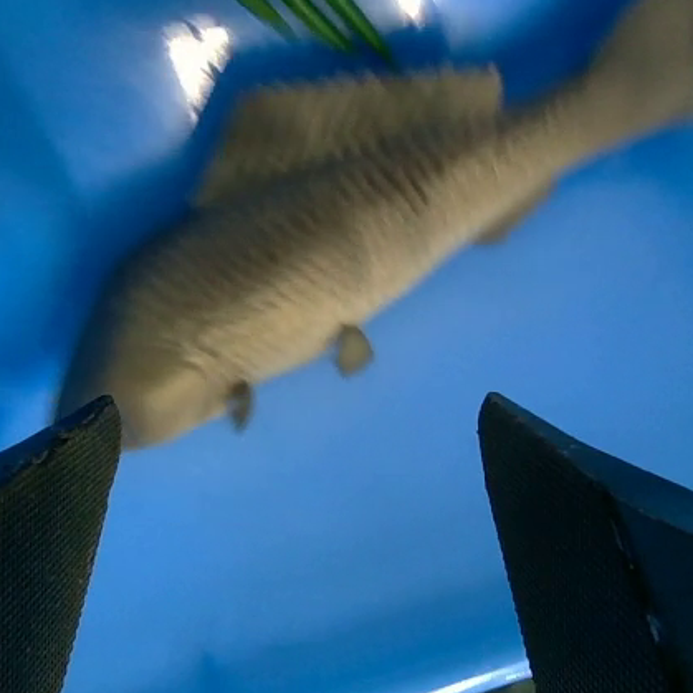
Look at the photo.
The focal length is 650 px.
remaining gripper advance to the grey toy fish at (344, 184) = 4.7 cm
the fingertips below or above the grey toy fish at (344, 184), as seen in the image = below
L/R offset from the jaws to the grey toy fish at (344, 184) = right 1.1 cm
